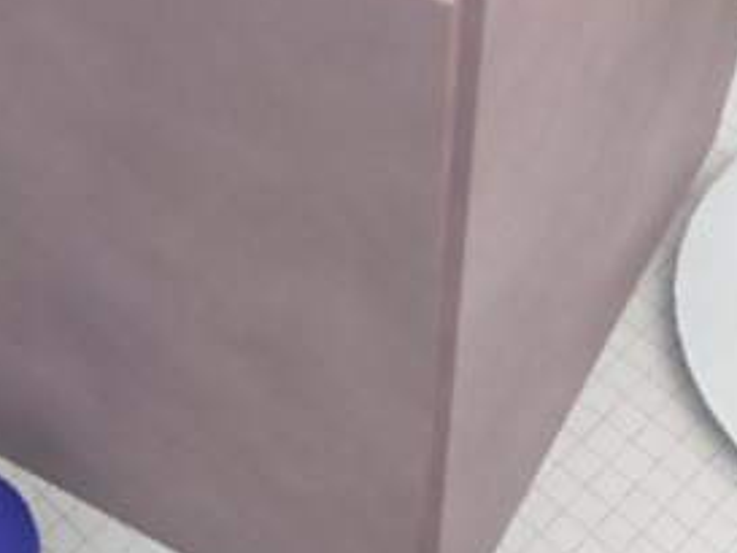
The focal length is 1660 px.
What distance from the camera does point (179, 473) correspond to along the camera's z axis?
1.529 ft

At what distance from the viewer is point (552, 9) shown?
283mm

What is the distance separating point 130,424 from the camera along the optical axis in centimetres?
45.5

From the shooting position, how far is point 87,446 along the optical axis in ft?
1.604

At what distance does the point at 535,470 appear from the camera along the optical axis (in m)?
0.535

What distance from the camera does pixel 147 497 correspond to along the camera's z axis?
498mm
